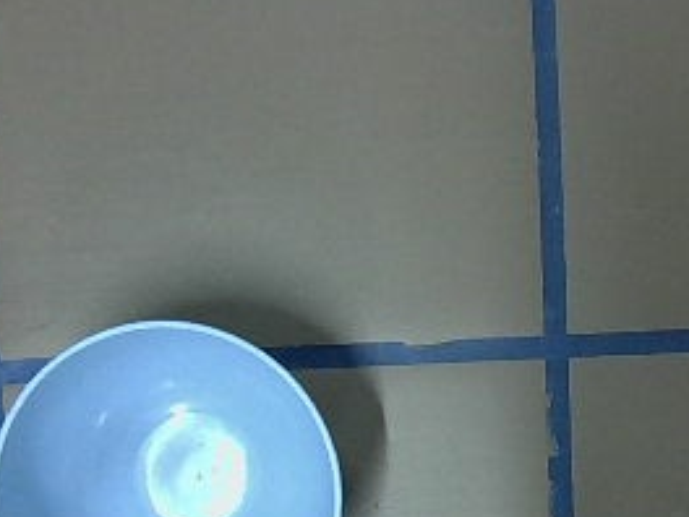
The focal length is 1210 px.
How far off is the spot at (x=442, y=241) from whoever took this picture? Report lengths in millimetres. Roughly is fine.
510

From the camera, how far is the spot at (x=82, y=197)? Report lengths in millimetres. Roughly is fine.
528

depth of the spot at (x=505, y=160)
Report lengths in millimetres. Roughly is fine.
508

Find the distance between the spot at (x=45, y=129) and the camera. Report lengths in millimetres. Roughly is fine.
529

